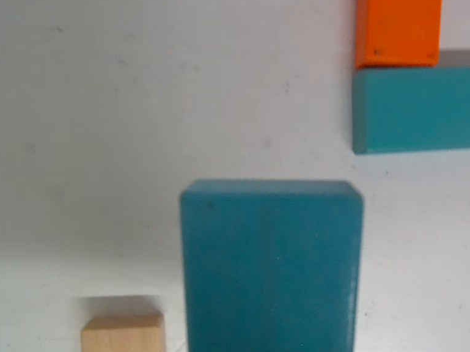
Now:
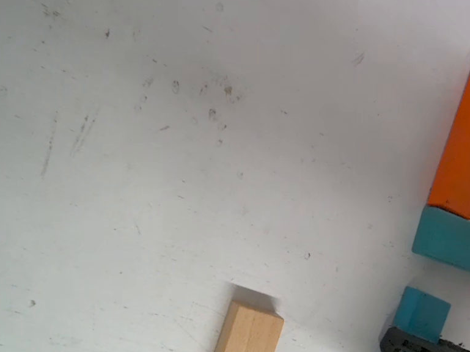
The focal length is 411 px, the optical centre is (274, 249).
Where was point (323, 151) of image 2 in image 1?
[143, 61]
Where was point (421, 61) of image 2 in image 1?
out of view
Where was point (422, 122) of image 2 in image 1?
out of view
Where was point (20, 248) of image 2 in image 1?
out of view
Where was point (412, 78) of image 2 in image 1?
out of view
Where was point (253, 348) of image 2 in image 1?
out of view
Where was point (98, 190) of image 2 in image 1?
out of view
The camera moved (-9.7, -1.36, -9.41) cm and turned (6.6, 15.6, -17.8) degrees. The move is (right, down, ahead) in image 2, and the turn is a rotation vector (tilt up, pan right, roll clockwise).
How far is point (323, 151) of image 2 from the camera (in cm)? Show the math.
Same point in image 1: (143, 61)
Lens distortion: small, but non-square pixels can throw off triangulation
Depth by eye ≈ 23.8 cm
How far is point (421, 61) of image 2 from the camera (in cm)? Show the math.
Same point in image 1: out of view, so can't triangulate
Depth by eye ≈ 25.3 cm
